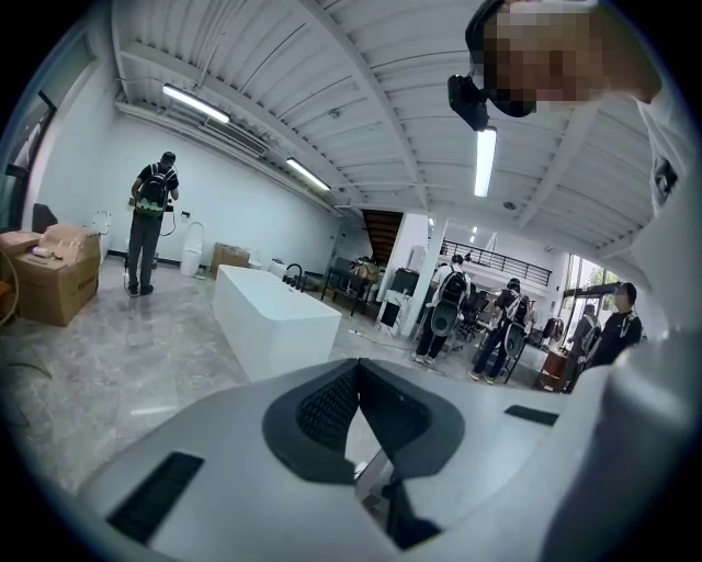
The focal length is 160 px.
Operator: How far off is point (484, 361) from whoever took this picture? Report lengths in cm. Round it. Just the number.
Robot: 202
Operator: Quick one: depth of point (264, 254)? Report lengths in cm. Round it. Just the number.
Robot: 383
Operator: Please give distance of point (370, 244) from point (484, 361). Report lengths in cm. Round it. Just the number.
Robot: 415
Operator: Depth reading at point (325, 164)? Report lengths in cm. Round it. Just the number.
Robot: 273
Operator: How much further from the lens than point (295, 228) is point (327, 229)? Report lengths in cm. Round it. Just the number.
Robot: 88
